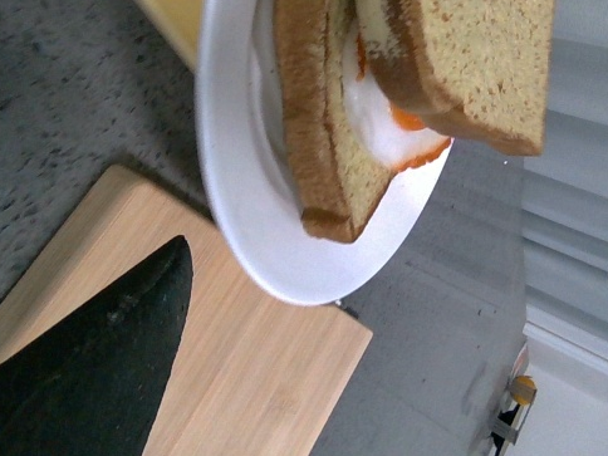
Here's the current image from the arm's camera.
<question>How far across, left or right, is the plate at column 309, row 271 from the jaws, in millimetres?</question>
<answer>Left: 26 millimeters.</answer>
<question>Give the along-axis distance from the fingertip plane to the plate. In millimetres, please.</question>
<answer>65 millimeters.</answer>
